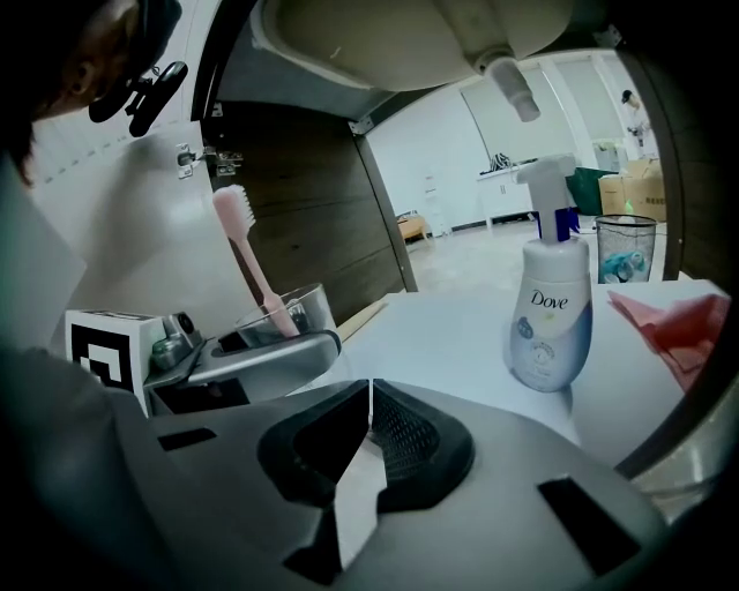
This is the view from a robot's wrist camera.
Question: Depth of the surface at x=213, y=354 from the viewer, in inches?
Answer: 3.7 inches

Question: Where in the image do you see a white shelf, and how far from the camera (in inches)?
Answer: x=462, y=328, 9.0 inches

Question: distance camera the surface at x=524, y=225
[inches]
Answer: 68.5 inches

